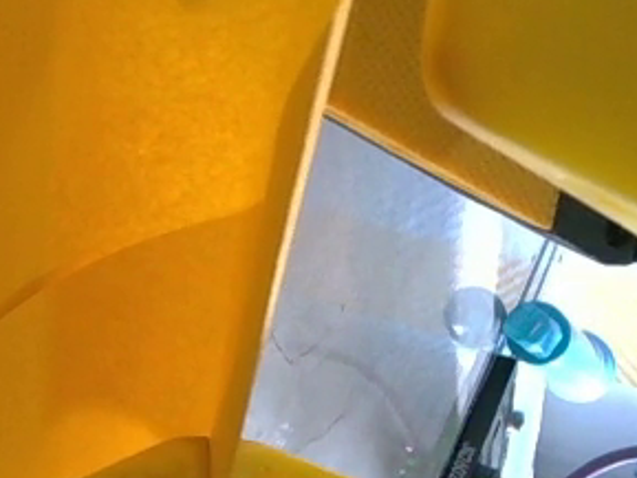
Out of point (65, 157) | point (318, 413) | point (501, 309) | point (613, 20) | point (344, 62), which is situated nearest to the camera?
point (613, 20)

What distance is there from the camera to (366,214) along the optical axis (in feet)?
0.685

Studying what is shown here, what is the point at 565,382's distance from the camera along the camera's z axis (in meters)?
0.520

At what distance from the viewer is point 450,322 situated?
0.330 metres

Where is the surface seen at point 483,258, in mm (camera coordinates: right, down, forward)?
(66, 7, 369)

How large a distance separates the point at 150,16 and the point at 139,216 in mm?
22

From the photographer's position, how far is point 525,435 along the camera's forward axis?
0.554m

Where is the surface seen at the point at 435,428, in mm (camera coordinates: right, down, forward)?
(43, 71, 343)

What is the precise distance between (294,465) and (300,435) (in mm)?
112

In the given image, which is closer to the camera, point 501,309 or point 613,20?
point 613,20

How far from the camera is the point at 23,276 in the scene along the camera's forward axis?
0.087 m

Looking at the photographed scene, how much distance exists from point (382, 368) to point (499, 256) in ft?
0.548

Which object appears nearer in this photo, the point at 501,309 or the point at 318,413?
the point at 318,413

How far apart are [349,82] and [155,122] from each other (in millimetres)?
27

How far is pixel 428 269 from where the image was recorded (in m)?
0.278

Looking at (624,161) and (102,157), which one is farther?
(102,157)

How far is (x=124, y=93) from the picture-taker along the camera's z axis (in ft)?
0.283

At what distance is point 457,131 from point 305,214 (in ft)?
0.209

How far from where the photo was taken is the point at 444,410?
0.355 metres

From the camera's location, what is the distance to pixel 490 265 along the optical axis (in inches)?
15.12

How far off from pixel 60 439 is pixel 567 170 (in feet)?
0.223

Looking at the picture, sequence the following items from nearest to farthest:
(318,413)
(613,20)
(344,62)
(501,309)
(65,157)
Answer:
(613,20) → (65,157) → (344,62) → (318,413) → (501,309)

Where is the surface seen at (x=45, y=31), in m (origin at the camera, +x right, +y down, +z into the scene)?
(-0.025, -0.019, 0.077)
